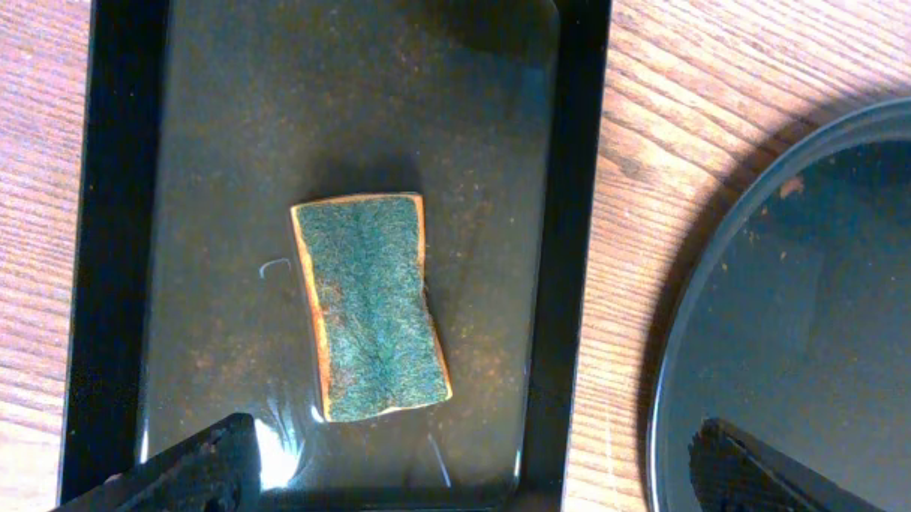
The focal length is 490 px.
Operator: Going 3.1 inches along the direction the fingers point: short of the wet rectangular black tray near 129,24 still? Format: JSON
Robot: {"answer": true}
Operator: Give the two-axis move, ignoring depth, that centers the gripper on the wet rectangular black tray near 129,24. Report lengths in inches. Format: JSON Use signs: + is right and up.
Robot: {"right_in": -5.1, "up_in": 3.0}
